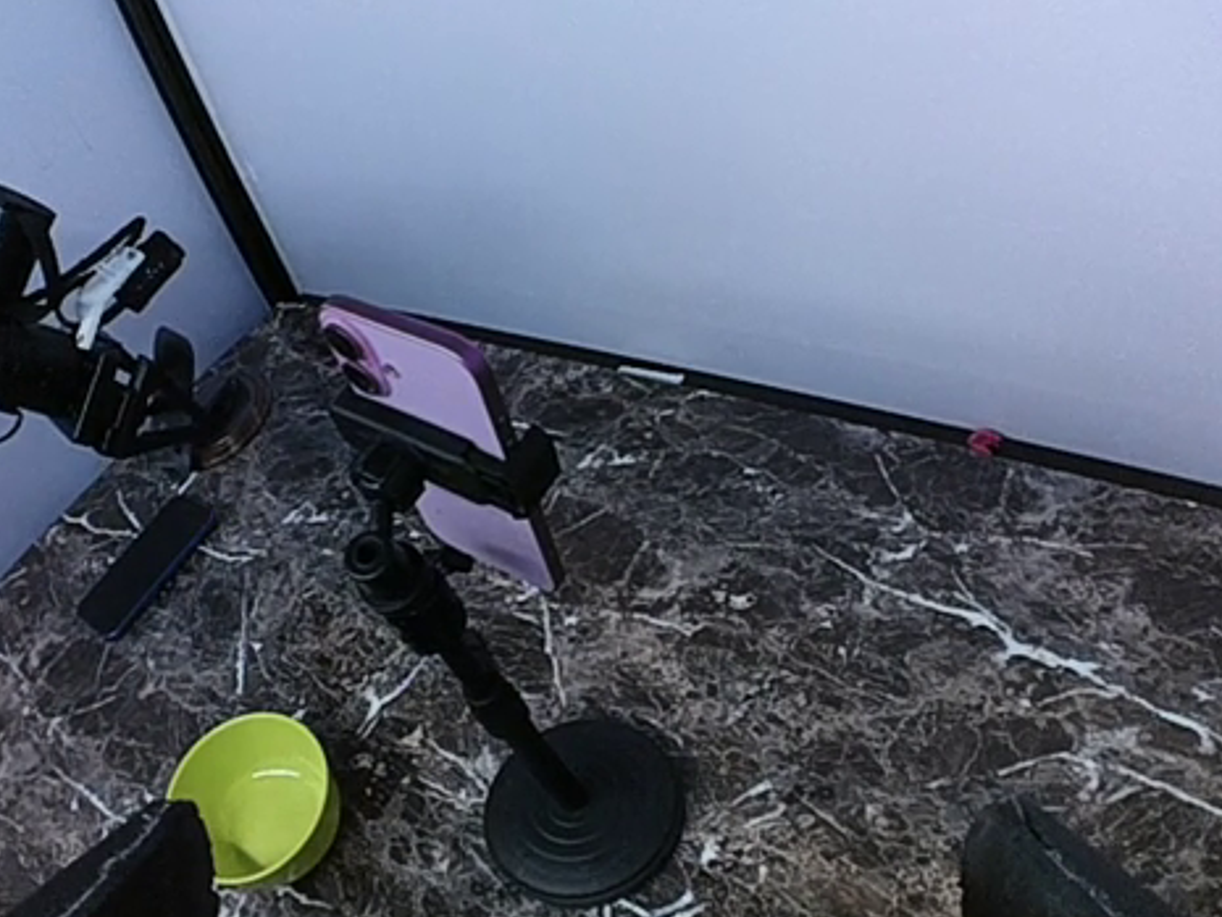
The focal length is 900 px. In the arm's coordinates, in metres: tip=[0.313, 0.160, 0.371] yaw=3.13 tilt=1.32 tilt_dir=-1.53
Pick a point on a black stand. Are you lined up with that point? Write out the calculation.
Black stand: at (584, 823)
Going straight down, the gripper lands: below the picture
Error right in the picture ≈ -0.082 m
Error up in the picture ≈ 0.157 m
Picture right, in the arm's axes = (cos(yaw), sin(yaw)) = (cos(3.13), sin(3.13)) = (-1.000, 0.012)
Picture up, in the arm's axes = (-sin(yaw), cos(yaw)) = (-0.012, -1.000)
Move = error right · picture right + error up · picture up = -0.082 · (-1.000, 0.012) + 0.157 · (-0.012, -1.000) = (0.080, -0.158) m
New position = tip + move = (0.313, 0.160) + (0.080, -0.158) = (0.393, 0.002) m
Distance to move = √(0.080² + (-0.158)²) = 0.177 m
Lined up (within 0.02 m)? 0.177 ≥ 0.02, so no
